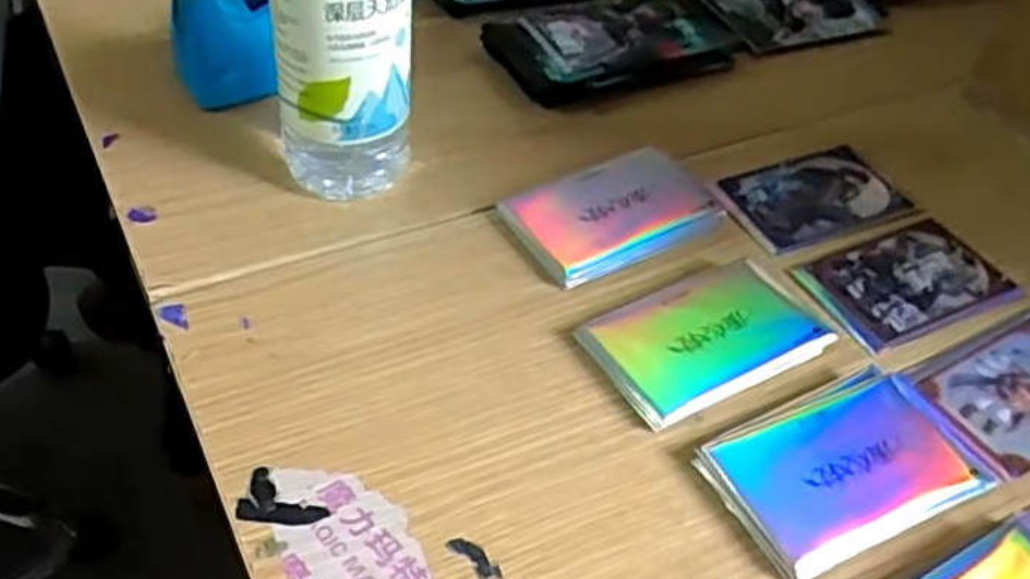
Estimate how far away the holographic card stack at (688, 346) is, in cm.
38.7
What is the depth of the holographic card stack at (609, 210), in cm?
43.6
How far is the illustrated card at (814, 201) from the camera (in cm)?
45.7
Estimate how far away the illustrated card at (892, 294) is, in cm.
42.0
